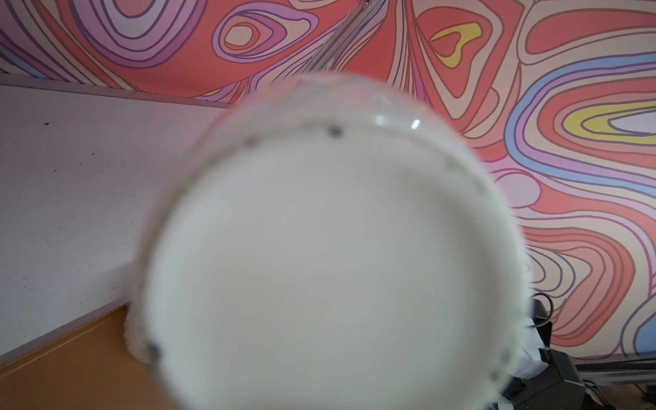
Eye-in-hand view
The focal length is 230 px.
**What's the range from the camera to the point at (207, 130), in centimetres? Answer in JSON.**
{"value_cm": 56.0}

**Which sits closer to the camera, the point at (75, 122) or the point at (192, 95), in this frame? Answer in JSON.**
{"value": "point at (75, 122)"}

**Which lies at a shorter distance from the camera: the point at (108, 141) or the point at (213, 87)? Answer in JSON.**
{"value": "point at (108, 141)"}

**Which is farther from the spot the photo was taken from, the point at (298, 44) or the point at (566, 216)? Answer in JSON.**
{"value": "point at (298, 44)"}

**How much distance lies between the point at (192, 95) and the point at (108, 141), point to point, in centimetres? Answer in JSON.**
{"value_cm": 24.9}

